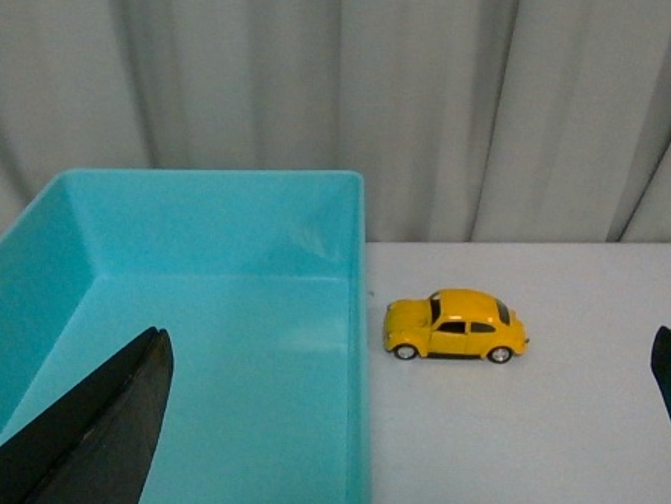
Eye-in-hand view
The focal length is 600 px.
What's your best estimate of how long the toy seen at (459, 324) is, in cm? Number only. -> 10
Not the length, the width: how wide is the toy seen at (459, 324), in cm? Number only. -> 5
